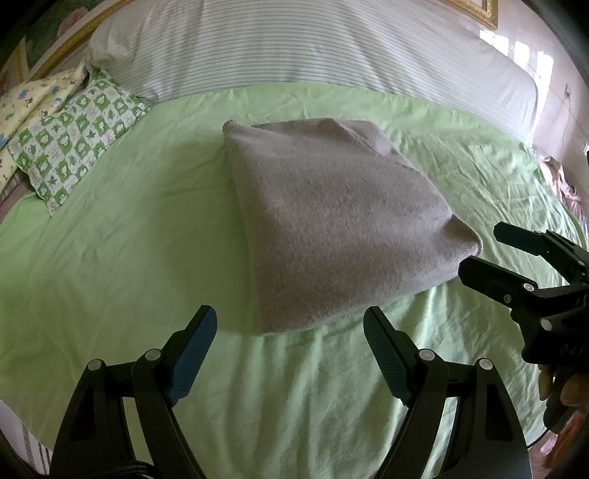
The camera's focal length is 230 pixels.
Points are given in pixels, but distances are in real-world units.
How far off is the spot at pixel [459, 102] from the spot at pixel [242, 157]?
Approx. 0.646 meters.
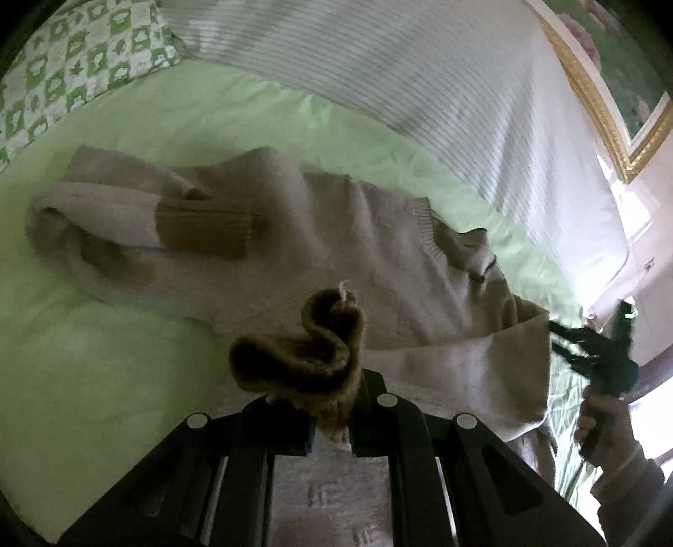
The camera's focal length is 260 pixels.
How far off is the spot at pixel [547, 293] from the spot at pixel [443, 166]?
Approx. 0.440 meters.
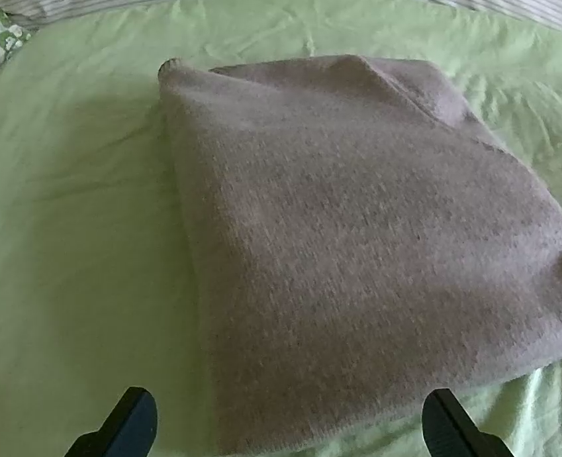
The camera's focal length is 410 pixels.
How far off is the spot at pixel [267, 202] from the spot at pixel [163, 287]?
Approx. 0.083 meters.
